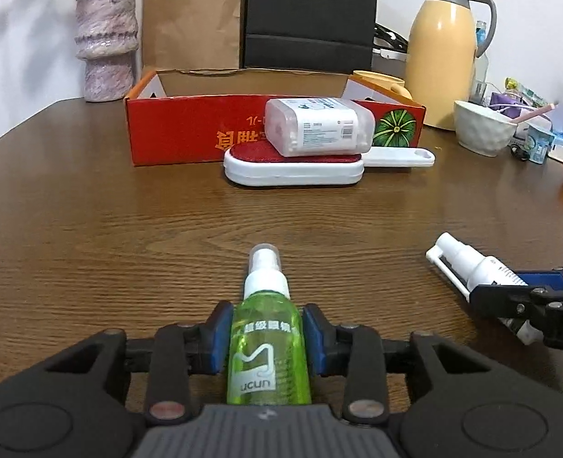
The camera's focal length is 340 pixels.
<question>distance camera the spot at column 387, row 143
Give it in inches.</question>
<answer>14.4 inches.</answer>
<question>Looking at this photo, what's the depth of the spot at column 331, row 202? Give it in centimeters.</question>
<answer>The depth is 28.2 centimeters.</answer>
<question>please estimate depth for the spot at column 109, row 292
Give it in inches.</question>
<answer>Approximately 6.9 inches.</answer>
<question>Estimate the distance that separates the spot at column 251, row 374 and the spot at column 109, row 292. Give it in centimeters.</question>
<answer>roughly 10.9 centimeters</answer>
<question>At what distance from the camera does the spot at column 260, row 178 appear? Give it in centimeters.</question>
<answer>It's 28.1 centimeters away.</answer>
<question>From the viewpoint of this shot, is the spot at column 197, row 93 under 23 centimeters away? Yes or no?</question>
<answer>no</answer>
